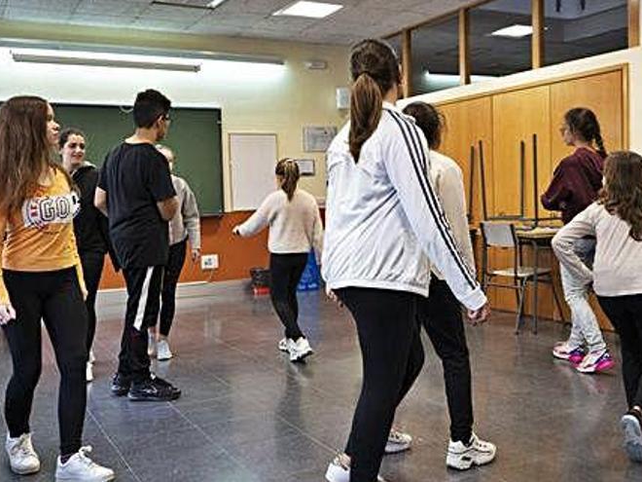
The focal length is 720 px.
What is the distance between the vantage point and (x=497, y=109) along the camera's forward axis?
21.6 feet

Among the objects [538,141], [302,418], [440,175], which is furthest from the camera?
[538,141]

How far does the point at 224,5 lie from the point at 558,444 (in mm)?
5452

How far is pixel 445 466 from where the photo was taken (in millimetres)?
2859

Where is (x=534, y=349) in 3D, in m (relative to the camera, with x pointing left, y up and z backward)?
(-1.49, -0.76, -5.00)

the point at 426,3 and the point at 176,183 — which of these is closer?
the point at 176,183

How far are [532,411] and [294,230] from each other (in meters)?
2.00

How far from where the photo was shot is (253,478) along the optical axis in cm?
283

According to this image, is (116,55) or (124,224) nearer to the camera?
(124,224)

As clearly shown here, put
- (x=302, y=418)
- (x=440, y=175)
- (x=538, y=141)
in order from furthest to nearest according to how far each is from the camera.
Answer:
1. (x=538, y=141)
2. (x=302, y=418)
3. (x=440, y=175)

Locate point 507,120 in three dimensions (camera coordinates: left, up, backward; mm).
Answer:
(-1688, 1093, -6478)

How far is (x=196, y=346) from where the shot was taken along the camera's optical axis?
18.0 ft

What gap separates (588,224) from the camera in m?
3.23

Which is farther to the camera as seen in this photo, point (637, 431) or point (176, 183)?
point (176, 183)

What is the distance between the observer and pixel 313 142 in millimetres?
9031

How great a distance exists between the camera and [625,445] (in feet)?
9.41

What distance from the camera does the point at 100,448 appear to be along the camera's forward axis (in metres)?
3.25

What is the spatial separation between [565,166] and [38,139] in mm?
3146

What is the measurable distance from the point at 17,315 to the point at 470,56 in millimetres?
5728

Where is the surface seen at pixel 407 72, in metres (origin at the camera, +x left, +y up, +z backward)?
(-0.99, 1.94, -8.27)

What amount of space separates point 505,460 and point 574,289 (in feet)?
6.14

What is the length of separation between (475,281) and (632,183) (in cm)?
126

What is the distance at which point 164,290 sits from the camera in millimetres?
4887
